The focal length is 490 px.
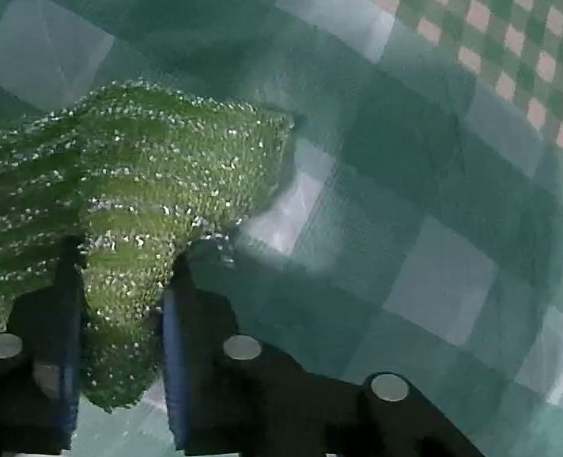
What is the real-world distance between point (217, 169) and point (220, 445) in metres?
0.066

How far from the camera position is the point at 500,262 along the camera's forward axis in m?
0.154

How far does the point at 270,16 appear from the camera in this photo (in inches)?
5.06

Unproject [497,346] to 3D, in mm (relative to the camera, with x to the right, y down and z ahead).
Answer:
(79, 43, 158)

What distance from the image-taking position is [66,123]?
0.114 m

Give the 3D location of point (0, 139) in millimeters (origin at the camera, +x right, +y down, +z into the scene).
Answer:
(-74, -22, 112)

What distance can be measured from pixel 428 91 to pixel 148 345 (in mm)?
106

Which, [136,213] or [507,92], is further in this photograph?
[507,92]

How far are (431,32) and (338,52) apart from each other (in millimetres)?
424

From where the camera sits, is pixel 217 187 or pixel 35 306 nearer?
pixel 35 306

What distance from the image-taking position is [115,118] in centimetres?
11.2

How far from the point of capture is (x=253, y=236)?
13.4 cm

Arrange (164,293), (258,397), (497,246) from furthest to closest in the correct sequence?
(497,246) → (164,293) → (258,397)

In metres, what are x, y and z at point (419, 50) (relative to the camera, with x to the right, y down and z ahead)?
(0.045, -0.051, 0.140)

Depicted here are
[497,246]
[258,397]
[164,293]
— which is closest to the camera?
[258,397]

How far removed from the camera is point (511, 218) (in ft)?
0.503

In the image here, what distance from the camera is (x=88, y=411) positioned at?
0.129 meters

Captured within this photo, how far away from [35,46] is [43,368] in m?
0.091

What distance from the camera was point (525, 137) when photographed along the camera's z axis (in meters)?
0.152

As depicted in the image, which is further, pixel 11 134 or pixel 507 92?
pixel 507 92

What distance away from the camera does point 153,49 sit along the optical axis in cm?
12.2
